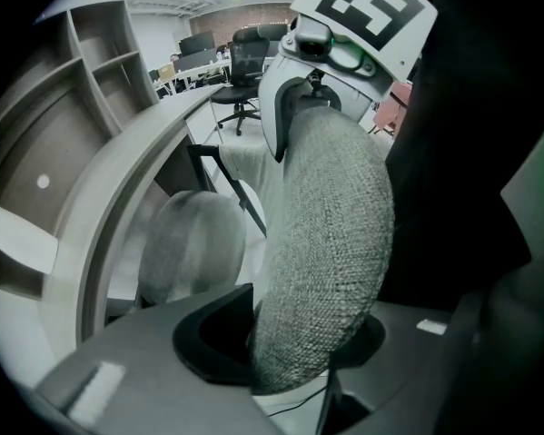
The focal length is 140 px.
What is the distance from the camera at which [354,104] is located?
3.67 inches

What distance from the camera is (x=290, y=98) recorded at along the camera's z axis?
116 millimetres

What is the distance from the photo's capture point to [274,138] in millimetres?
143

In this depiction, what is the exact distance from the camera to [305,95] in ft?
0.38

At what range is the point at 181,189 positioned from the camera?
65.7 cm

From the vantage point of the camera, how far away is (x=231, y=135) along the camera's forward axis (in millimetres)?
1467

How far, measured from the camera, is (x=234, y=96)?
1.11m

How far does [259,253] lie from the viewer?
2.736 feet

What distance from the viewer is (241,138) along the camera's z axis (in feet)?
4.69
